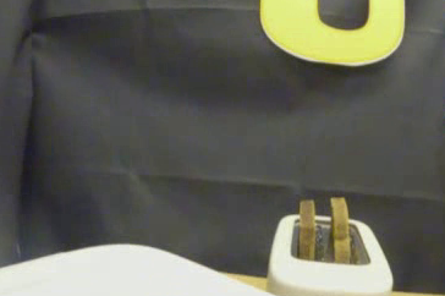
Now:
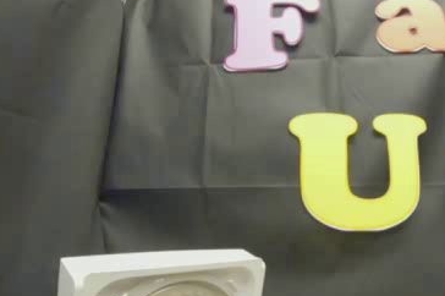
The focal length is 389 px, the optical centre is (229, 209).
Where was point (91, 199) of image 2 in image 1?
[20, 31]
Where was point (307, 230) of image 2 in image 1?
[265, 58]
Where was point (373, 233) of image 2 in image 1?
[345, 68]
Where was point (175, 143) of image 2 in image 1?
out of view
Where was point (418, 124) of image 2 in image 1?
out of view
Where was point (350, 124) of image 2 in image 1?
out of view
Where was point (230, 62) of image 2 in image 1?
out of view
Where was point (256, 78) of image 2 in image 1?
out of view
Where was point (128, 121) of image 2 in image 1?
out of view
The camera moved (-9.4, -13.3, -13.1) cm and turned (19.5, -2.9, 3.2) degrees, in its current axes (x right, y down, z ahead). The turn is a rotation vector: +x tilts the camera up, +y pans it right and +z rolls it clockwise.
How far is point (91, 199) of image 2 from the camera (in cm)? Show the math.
In image 1: (20, 31)
Lens distortion: too large to triangulate
Estimated depth ≈ 103.1 cm
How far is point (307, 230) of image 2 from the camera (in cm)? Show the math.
In image 1: (265, 58)
Lens distortion: too large to triangulate
Estimated depth ≈ 94.1 cm
